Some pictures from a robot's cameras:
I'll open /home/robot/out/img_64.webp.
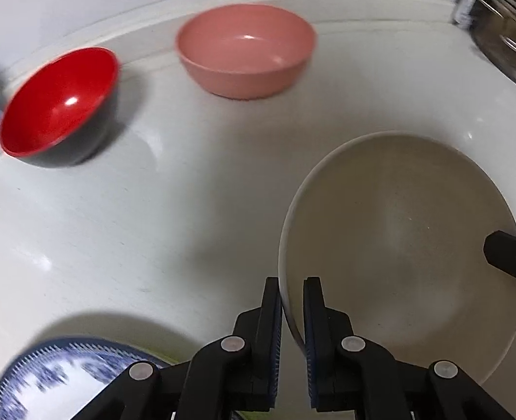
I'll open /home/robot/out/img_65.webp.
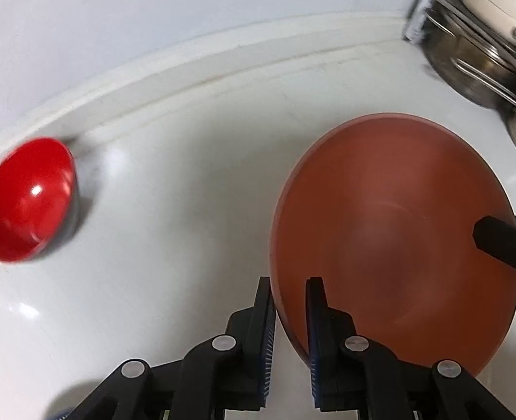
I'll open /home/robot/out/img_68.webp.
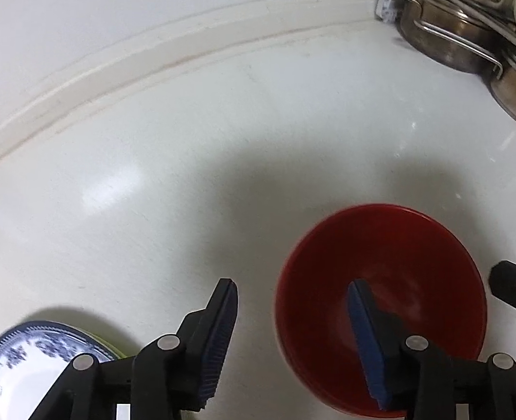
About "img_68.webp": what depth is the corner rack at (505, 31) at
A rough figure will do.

0.24 m.

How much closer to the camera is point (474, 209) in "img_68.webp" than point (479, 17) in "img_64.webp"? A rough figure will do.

0.09 m.

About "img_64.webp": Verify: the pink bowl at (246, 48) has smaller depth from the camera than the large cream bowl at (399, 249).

No.

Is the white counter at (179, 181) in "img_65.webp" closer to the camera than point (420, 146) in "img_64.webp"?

No.

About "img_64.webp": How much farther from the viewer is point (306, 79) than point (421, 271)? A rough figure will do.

0.13 m.

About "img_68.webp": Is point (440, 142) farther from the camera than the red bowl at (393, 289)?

Yes.

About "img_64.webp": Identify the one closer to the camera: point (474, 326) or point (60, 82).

Point (474, 326).

